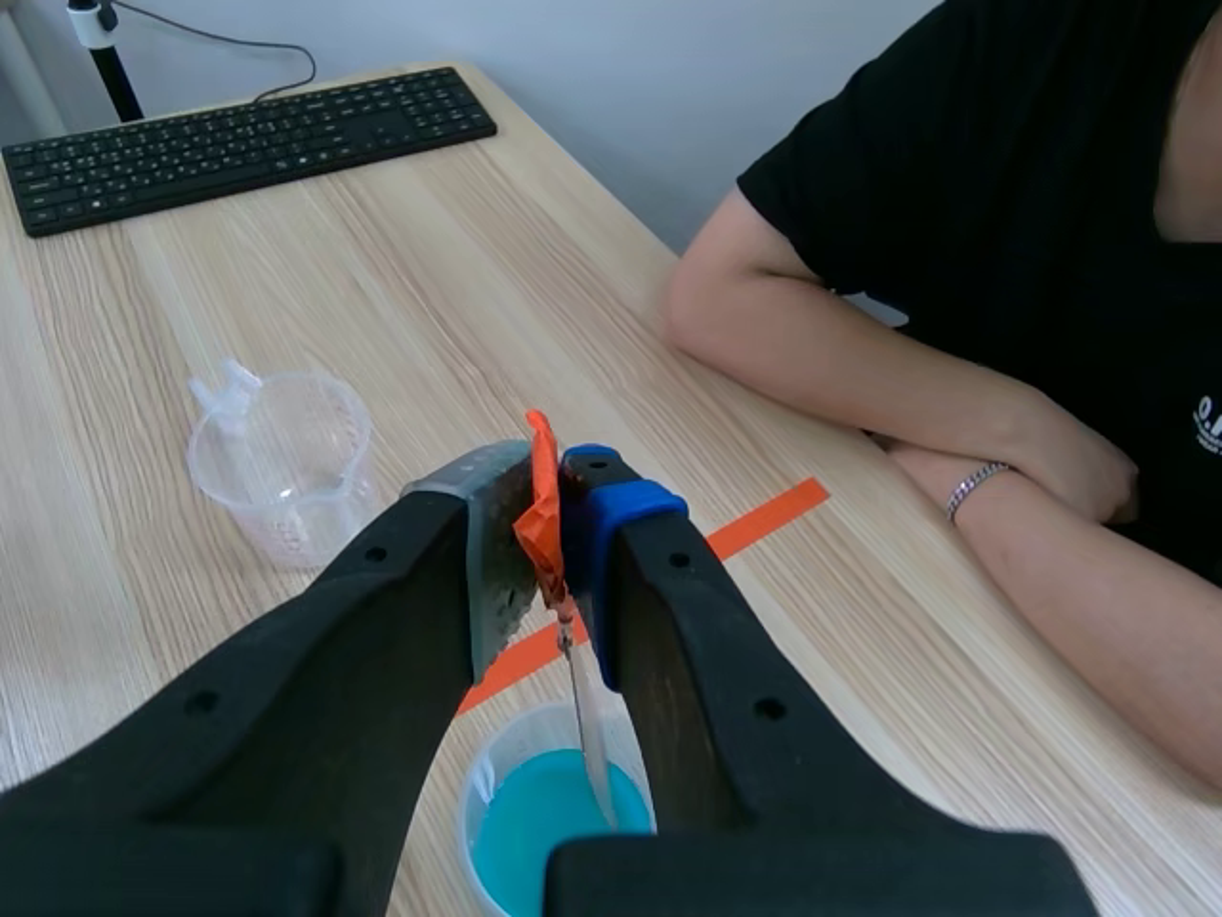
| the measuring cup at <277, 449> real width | 91 millimetres |
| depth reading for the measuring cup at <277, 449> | 455 millimetres |
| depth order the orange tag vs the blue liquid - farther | the blue liquid |
